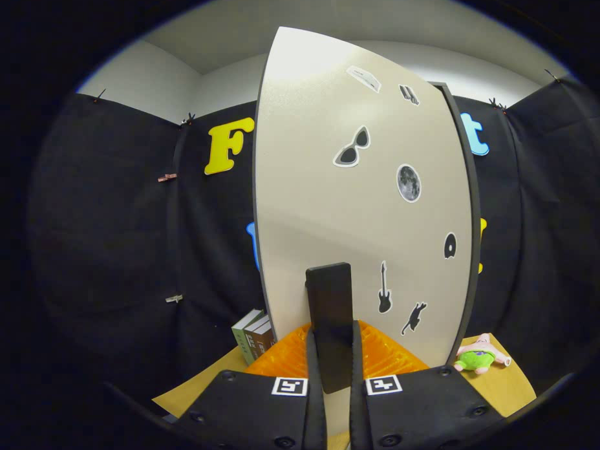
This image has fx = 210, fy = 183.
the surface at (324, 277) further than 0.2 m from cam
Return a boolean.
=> False
